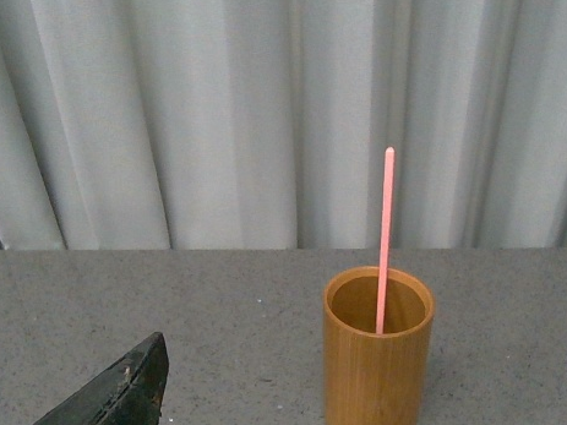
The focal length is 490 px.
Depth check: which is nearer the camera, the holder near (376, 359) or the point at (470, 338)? the holder near (376, 359)
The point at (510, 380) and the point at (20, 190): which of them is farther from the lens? the point at (20, 190)
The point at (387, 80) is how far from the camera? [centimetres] about 56.1 cm
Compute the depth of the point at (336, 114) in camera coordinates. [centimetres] about 58.4 cm
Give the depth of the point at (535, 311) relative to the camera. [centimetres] about 51.9 cm
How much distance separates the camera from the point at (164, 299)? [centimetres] about 56.8 cm
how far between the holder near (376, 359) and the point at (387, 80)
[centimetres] about 35.0 cm
